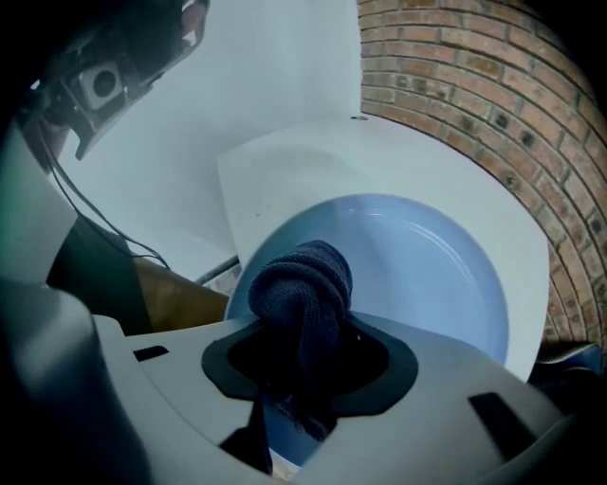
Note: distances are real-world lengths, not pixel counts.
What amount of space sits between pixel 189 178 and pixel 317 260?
58.9 centimetres

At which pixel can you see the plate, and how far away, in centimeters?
(432, 276), 11.1 centimeters

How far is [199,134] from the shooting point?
32.6 centimetres

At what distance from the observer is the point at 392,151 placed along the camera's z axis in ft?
0.83

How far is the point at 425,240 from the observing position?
12.7 centimetres

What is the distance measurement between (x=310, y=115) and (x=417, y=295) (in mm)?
605

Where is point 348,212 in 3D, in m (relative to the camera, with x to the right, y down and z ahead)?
(0.044, -0.031, 0.150)

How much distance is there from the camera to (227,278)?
89.0cm

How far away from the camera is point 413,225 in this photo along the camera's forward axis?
13.3cm

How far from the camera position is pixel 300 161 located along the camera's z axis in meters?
0.26

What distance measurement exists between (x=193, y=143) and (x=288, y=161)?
0.37 metres

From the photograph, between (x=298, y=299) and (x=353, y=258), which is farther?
(x=353, y=258)

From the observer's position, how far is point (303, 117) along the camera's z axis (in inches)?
16.58

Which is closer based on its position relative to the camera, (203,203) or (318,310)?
(318,310)

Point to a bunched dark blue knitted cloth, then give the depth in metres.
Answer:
[304,281], 0.082 metres

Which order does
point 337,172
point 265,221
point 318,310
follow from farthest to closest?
point 337,172
point 265,221
point 318,310

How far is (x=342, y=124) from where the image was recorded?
37.6 cm

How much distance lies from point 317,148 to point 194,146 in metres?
0.40

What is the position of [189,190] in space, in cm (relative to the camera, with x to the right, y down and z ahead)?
(-45.0, -19.4, 43.9)
